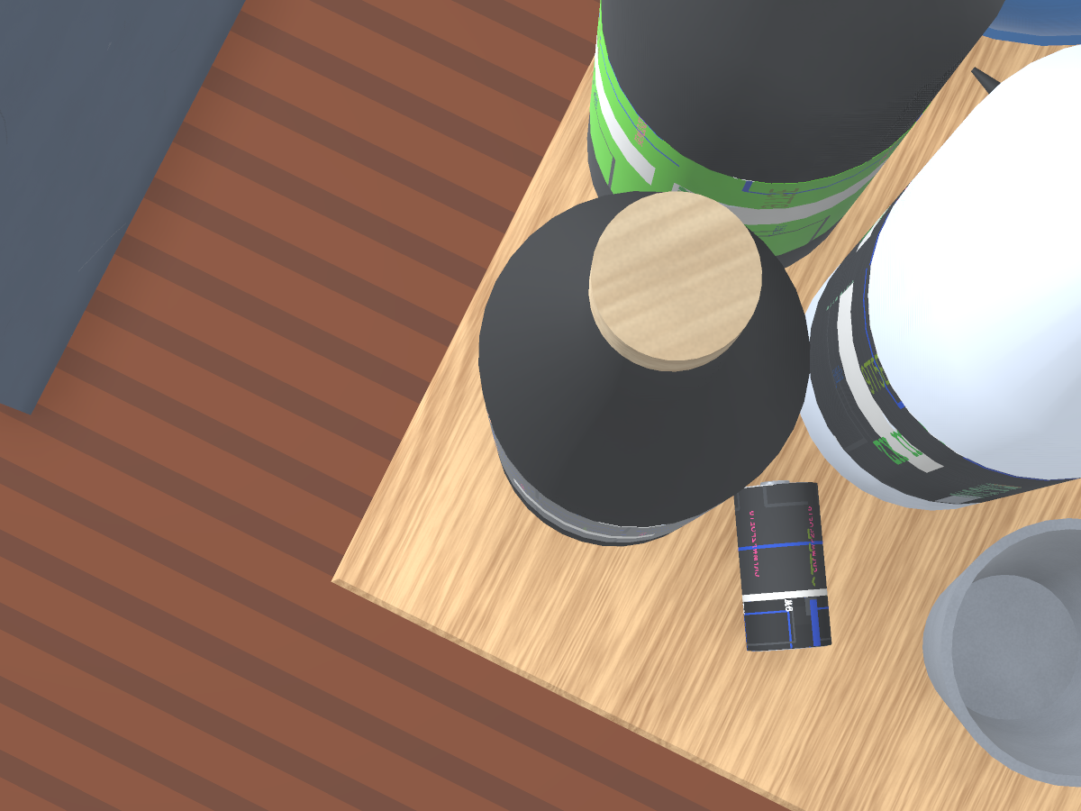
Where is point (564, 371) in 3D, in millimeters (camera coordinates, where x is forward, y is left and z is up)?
(449, -5, 7)

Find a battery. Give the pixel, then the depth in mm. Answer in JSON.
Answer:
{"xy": [782, 566], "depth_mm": 645}

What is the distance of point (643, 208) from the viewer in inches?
14.81

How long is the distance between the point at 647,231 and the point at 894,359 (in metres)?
0.144

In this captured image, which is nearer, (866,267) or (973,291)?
(973,291)

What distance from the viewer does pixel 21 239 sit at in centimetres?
116.7

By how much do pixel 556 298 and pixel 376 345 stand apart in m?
0.910

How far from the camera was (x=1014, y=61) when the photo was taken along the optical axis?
68.6cm

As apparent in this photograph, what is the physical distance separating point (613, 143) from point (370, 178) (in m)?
0.794

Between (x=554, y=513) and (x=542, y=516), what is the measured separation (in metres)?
0.067

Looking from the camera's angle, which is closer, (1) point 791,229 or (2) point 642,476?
(2) point 642,476

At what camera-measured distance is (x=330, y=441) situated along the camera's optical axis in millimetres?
1350

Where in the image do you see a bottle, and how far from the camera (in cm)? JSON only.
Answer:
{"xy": [640, 364], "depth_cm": 38.9}

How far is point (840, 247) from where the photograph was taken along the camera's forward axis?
2.232 ft

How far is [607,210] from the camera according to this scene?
0.479 meters

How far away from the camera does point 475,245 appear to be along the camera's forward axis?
4.469 ft

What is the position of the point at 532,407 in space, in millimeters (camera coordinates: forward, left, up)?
(468, 2, 0)

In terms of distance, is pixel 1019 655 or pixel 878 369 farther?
pixel 1019 655

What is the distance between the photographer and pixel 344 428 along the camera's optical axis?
135.1 cm
